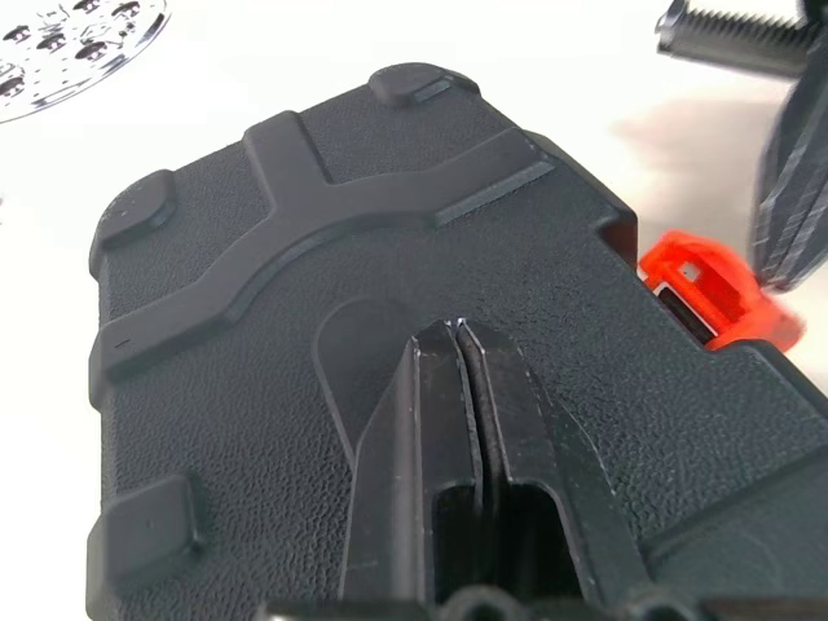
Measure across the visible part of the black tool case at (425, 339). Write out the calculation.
Physical span: about 13.4 cm
Opposite edges: (94, 349), (689, 332)
Span in pixels = sqrt((689 - 94)^2 + (349 - 332)^2) = 595 px
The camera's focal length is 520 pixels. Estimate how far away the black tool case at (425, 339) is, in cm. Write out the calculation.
Distance from the camera = focal length * physical span / span in pixels = 520 * 13.4 / 595 = 11.7 cm
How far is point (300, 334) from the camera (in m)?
0.116
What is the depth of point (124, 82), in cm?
32.0
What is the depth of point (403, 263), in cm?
12.2
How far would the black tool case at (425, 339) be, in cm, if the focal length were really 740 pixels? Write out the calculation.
Distance from the camera = focal length * physical span / span in pixels = 740 * 13.4 / 595 = 16.7 cm
